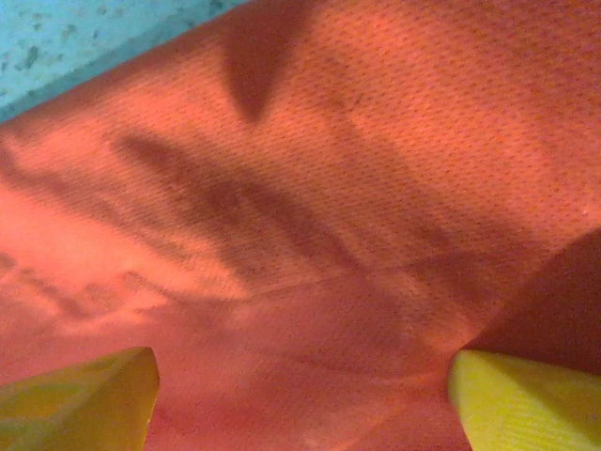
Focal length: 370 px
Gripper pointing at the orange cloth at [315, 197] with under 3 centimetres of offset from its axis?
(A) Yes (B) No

(B)

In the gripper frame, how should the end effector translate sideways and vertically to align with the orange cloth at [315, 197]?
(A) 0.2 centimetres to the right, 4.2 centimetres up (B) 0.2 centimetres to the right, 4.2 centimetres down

(A)

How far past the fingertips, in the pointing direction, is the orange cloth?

0.9 centimetres

